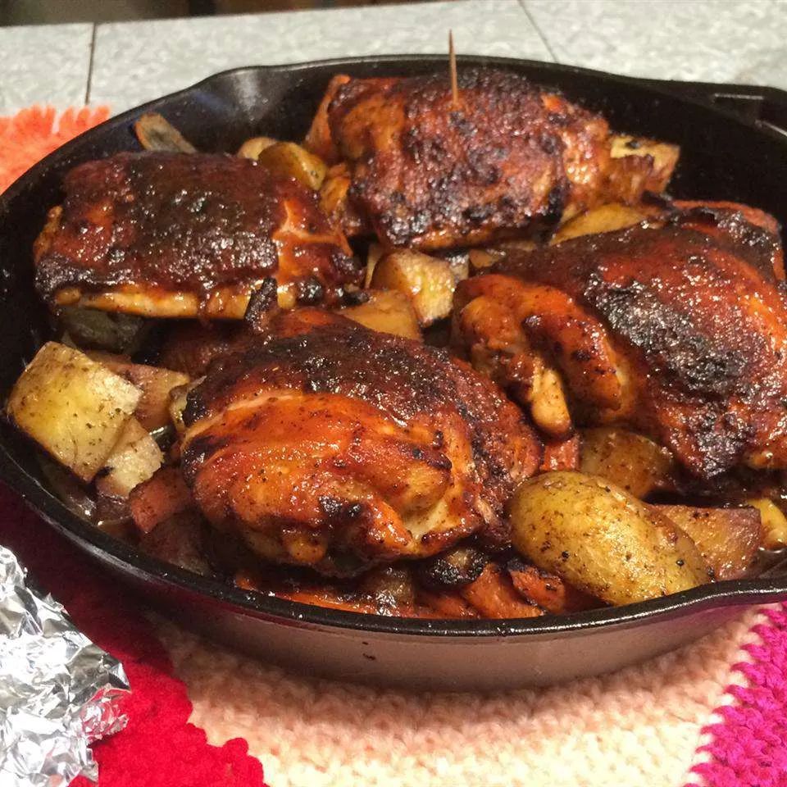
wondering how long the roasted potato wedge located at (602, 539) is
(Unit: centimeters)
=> About 6.0 centimeters.
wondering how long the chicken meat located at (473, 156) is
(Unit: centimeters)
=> About 13.0 centimeters.
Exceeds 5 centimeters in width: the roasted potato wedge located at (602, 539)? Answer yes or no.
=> No.
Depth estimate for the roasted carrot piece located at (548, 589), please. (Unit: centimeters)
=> About 39.2 centimeters.
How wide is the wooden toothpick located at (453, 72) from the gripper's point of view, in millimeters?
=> About 2 millimeters.
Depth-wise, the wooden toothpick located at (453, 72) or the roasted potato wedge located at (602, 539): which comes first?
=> The roasted potato wedge.
